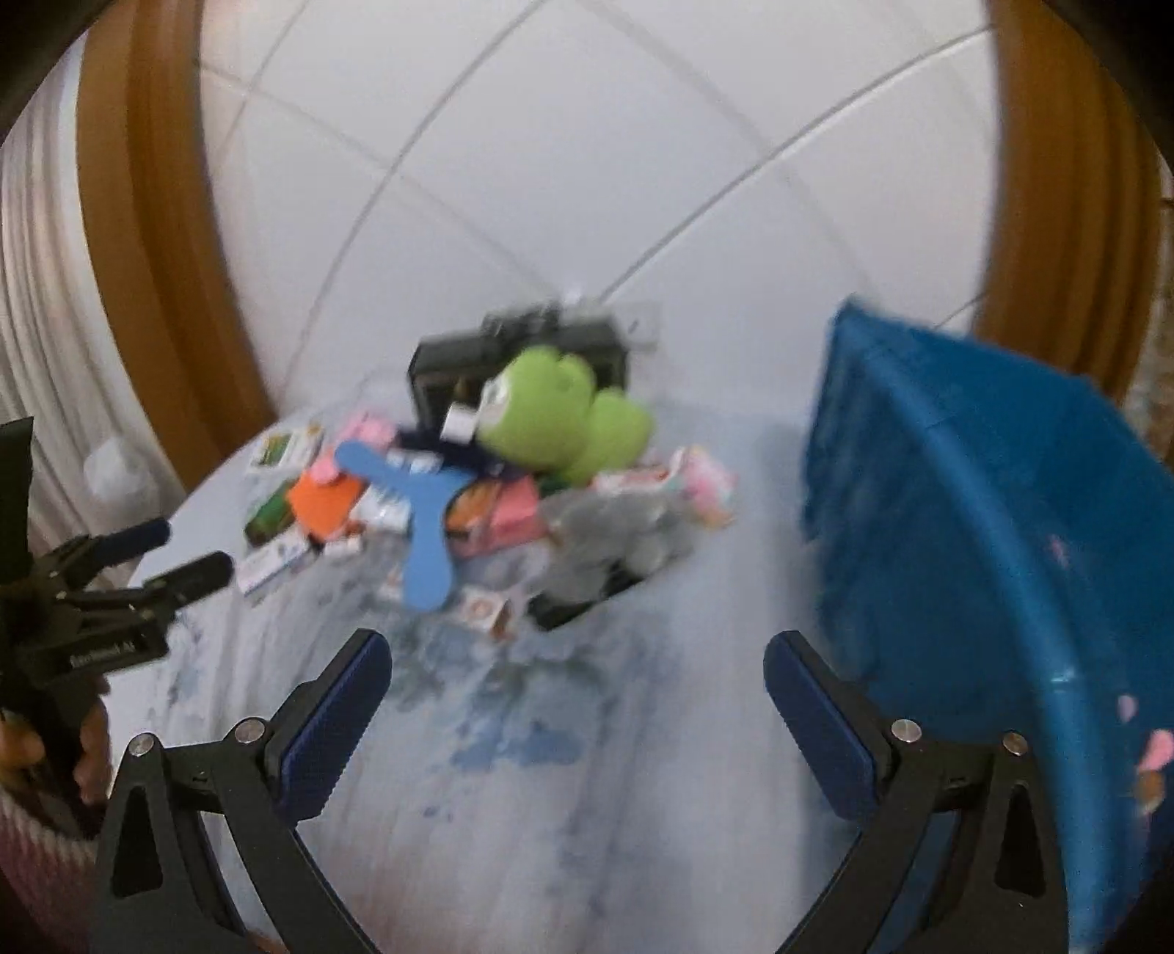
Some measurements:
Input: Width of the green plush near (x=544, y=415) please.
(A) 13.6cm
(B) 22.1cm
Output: (A)
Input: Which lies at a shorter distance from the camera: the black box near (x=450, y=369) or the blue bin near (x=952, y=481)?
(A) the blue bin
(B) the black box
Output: (A)
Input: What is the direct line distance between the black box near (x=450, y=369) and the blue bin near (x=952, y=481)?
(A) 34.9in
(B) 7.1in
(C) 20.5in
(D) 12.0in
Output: (C)
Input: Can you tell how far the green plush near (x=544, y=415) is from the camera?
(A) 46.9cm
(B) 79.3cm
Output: (A)
